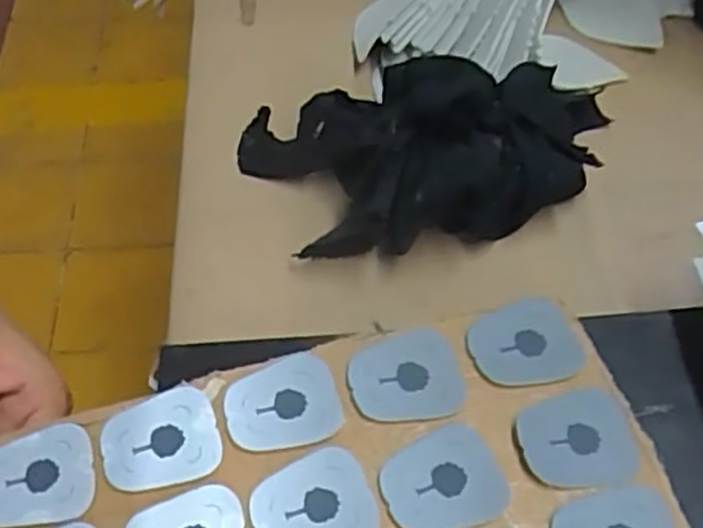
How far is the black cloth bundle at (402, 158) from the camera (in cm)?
32.5
